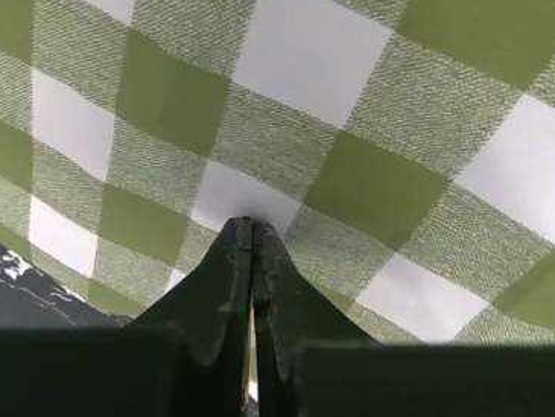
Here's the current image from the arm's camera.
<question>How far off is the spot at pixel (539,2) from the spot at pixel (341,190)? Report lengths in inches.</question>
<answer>2.2 in.</answer>
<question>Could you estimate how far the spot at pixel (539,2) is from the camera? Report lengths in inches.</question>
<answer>3.4 in.</answer>
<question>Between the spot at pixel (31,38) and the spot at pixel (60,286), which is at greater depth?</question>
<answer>The spot at pixel (60,286).</answer>
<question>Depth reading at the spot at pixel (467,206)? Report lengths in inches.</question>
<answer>4.7 in.</answer>
